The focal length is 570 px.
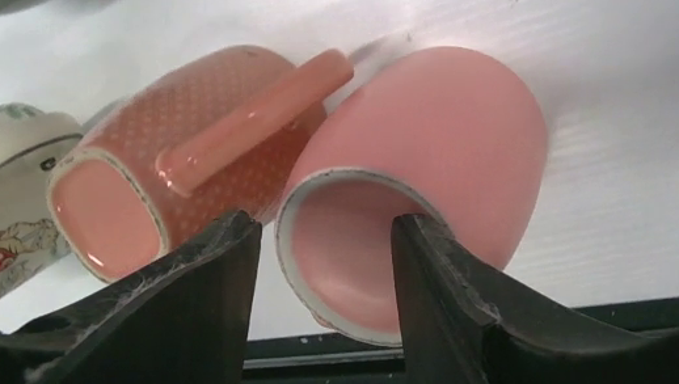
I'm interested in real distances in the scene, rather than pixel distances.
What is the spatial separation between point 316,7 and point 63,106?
176 millimetres

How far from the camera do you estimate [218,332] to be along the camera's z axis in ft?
0.35

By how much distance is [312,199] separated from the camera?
15.2cm

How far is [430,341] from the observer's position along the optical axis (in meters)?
0.11

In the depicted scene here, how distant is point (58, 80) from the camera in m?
0.32

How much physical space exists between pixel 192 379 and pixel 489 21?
18.1cm

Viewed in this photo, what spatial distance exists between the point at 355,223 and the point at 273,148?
7.6 centimetres

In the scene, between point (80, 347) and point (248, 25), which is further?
point (248, 25)

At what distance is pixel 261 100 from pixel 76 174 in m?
0.07

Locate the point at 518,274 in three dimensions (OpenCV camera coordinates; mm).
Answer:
(81, 37, 258)

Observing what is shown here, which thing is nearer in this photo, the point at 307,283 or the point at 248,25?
the point at 307,283

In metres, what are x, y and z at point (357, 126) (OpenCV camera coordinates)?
(0.005, -0.018, 0.157)

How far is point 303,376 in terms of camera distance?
0.33 meters

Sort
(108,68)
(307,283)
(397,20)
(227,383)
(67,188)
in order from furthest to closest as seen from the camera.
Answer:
(108,68), (397,20), (67,188), (307,283), (227,383)

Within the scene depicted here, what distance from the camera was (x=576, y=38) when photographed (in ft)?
0.69

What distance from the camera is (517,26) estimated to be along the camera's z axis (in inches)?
8.47

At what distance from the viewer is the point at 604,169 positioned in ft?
0.74
